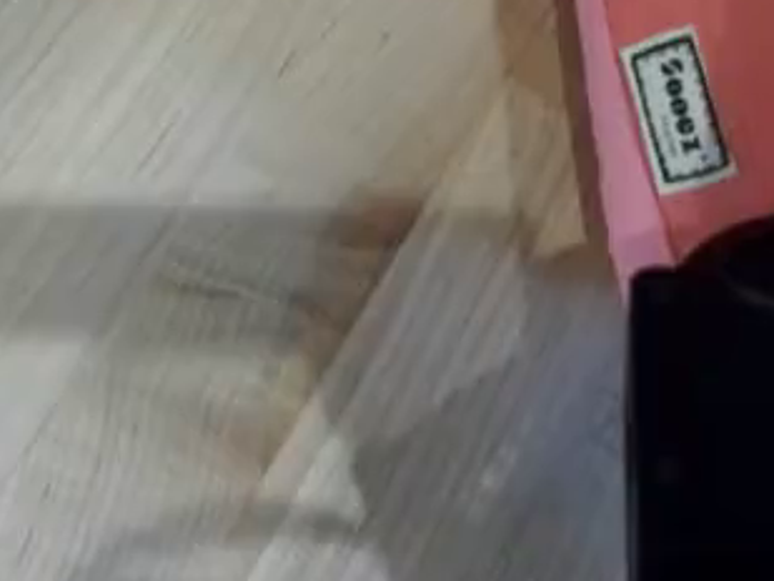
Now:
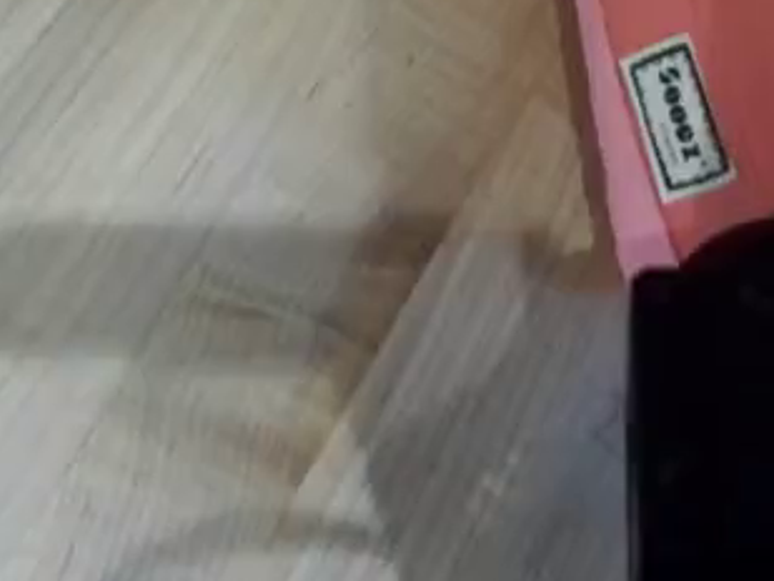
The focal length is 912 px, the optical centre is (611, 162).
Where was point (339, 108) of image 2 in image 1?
[311, 85]
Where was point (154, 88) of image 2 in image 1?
[119, 61]
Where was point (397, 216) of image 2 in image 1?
[370, 194]
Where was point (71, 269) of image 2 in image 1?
[31, 245]
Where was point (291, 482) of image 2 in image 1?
[260, 465]
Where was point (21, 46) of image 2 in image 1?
out of view
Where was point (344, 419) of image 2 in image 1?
[314, 402]
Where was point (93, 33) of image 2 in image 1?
[56, 2]
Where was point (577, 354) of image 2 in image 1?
[552, 337]
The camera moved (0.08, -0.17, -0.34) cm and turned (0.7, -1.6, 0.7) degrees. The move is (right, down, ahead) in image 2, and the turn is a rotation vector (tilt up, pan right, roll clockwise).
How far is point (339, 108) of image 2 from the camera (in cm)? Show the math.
Match in image 1: (311, 85)
Lens distortion: small
With the camera's turn undone = (311, 85) rotated by (-0.7, 1.6, -0.7) degrees = (338, 100)
Parallax in y = 100 - 108 = -8 px, too small to triangulate
Depth by eye ≈ 23.3 cm
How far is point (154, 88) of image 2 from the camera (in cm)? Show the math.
Match in image 1: (119, 61)
Lens distortion: small
With the camera's turn undone = (119, 61) rotated by (-0.7, 1.6, -0.7) degrees = (151, 79)
Parallax in y = 79 - 88 = -9 px, too small to triangulate
Depth by eye ≈ 21.9 cm
